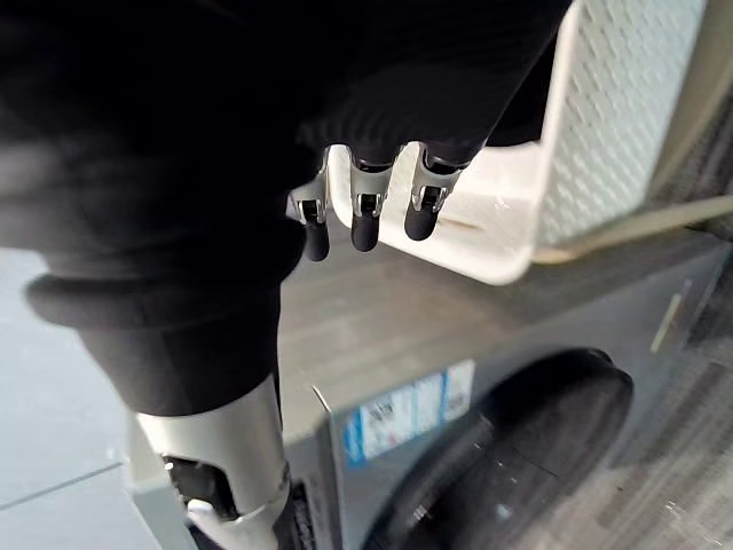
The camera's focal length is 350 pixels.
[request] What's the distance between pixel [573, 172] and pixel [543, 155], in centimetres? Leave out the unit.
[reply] 2.8
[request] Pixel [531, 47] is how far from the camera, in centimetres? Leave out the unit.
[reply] 6.4
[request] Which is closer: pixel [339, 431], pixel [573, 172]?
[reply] pixel [573, 172]
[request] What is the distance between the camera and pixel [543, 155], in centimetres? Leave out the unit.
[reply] 18.9
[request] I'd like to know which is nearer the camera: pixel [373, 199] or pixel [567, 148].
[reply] pixel [373, 199]
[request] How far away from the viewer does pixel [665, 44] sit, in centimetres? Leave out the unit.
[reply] 18.6
